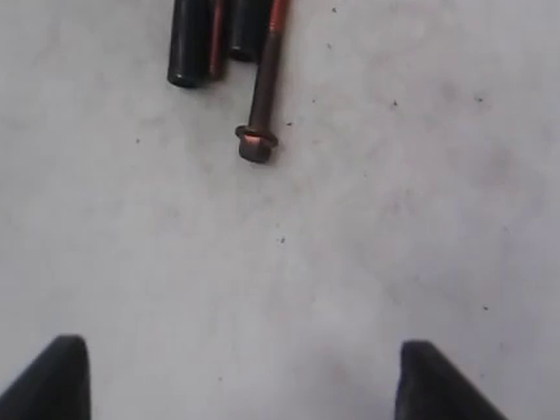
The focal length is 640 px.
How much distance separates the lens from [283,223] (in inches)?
10.03

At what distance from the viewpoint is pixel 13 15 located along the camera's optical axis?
10.27 inches

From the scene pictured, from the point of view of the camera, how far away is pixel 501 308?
24.8 centimetres

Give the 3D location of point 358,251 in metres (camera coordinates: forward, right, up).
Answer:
(0.253, 0.030, -0.016)

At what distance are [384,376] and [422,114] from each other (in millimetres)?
101

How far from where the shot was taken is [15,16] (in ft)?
0.86

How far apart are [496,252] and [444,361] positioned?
0.14 meters

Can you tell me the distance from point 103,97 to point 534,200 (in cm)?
17.0

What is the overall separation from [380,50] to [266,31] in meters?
0.04

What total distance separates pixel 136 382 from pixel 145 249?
5.4cm

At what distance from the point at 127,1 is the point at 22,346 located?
0.15 m

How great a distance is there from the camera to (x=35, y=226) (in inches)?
10.59

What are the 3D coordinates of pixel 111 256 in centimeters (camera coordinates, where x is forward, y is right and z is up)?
(26.3, -6.8, -1.9)

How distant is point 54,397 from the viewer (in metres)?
0.10

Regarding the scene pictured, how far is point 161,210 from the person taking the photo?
259mm

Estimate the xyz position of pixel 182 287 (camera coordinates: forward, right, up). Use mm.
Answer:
(260, -39, -31)

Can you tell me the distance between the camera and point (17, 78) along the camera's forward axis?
0.869 feet

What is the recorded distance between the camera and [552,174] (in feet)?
0.80
